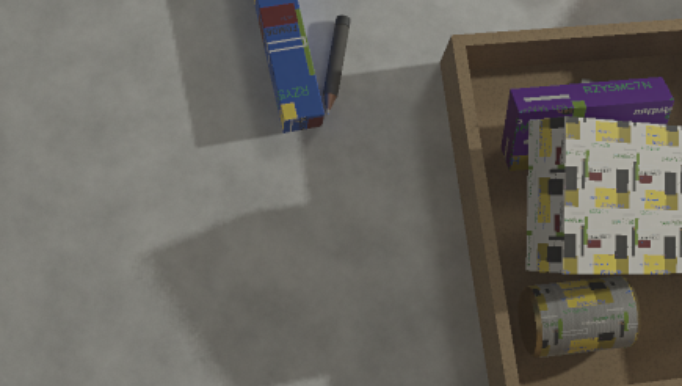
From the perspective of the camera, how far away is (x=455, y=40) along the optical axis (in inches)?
46.13

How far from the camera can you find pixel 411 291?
1.170 metres

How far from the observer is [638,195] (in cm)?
108.9

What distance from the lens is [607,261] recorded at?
42.11 inches

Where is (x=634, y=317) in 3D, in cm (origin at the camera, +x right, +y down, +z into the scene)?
(29.6, 12.6, 110.4)

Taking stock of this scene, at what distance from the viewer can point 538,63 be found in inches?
49.09

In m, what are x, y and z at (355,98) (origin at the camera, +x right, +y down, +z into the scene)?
(0.016, -0.105, 1.225)

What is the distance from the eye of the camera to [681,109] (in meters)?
1.250

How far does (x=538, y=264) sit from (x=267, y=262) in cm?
28.5

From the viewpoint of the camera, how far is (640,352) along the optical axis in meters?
1.168

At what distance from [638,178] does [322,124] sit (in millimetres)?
344

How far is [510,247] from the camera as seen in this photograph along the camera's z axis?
1.189m

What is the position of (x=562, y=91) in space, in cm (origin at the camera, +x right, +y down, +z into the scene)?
(23.4, -10.7, 115.8)

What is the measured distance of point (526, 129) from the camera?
1151 mm
